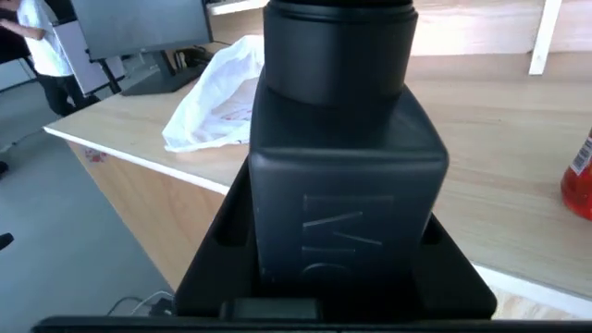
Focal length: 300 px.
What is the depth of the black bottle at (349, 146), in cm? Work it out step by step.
Physical size ≈ 3.6 cm
Endpoints: (251, 146), (444, 147)
Size in the image = sqrt((444 - 251)^2 + (147 - 146)^2) = 193 px
Distance = focal length * physical size / size in the image = 300 * 3.6 / 193 = 5.6 cm
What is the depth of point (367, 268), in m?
0.070
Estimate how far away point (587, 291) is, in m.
0.217
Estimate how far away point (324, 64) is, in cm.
6.0
